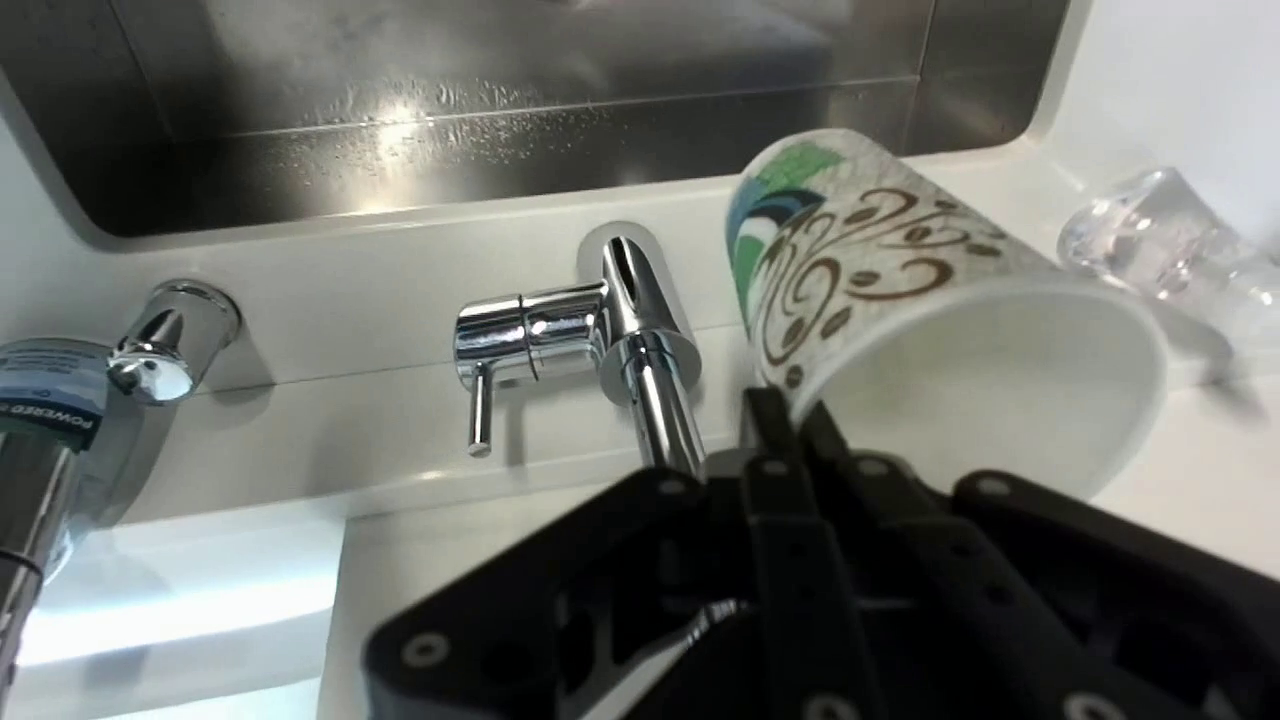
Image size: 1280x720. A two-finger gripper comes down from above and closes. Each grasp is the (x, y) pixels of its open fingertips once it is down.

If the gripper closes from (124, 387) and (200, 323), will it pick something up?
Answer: No

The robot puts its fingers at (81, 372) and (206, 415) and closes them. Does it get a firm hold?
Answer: No

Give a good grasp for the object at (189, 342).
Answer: [[107, 315], [235, 364]]

